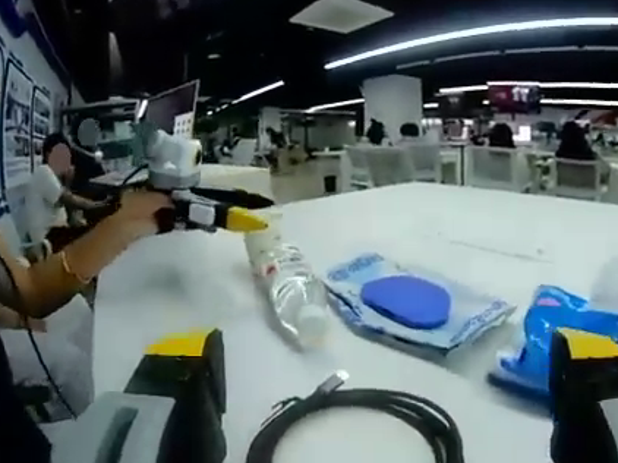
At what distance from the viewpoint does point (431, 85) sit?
183.85 inches

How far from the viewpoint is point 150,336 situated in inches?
12.10

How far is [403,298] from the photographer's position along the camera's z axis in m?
0.326

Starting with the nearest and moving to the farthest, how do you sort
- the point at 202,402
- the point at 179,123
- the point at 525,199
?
the point at 202,402, the point at 525,199, the point at 179,123

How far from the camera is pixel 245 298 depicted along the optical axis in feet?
1.295

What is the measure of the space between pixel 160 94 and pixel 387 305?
1047 millimetres

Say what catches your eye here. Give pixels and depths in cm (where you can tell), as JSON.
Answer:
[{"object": "flat pack", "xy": [409, 302], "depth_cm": 31.5}, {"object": "cable coil", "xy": [353, 456]}, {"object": "blue bag", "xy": [566, 324]}, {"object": "bottle", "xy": [283, 280], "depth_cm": 31.8}]

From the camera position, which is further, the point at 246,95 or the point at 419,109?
the point at 246,95

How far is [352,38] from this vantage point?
4319 millimetres

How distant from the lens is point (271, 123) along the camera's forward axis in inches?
210.66

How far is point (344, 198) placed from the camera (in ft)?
3.295

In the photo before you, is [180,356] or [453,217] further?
[453,217]

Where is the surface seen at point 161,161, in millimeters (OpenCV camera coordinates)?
(-200, -84, 373)

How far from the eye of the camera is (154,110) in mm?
969

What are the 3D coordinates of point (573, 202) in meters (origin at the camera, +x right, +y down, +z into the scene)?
(0.789, -0.067, 0.685)

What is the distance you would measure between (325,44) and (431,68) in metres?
1.931

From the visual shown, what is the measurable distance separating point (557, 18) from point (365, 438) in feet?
16.704

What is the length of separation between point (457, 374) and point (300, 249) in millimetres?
376
